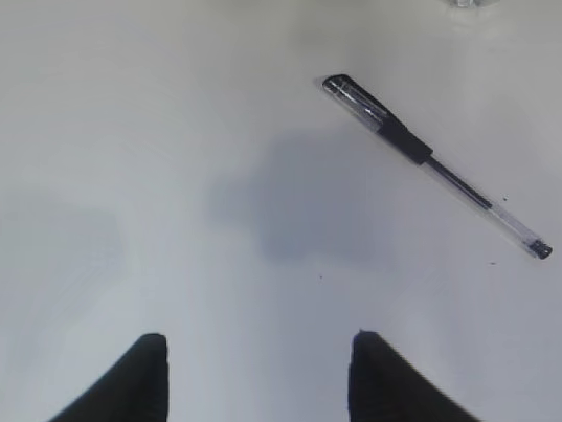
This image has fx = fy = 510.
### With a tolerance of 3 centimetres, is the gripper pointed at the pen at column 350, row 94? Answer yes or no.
No

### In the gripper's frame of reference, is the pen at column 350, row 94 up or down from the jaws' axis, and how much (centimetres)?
4.4 centimetres up

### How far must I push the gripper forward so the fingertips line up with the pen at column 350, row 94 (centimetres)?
About 18.3 centimetres

